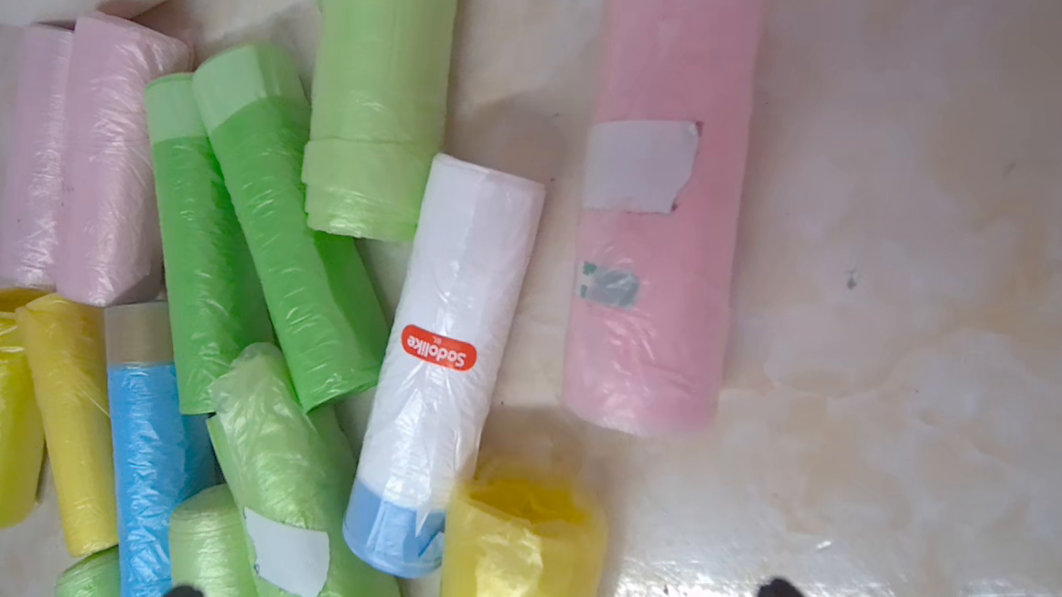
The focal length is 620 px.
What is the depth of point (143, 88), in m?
0.298
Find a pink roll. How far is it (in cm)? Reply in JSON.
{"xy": [649, 323], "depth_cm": 17.5}
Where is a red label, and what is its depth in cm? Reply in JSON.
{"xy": [423, 346], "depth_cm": 21.9}
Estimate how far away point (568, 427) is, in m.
0.238
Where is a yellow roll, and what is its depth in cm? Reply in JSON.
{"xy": [527, 532], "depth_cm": 20.0}
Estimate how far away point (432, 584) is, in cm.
27.0
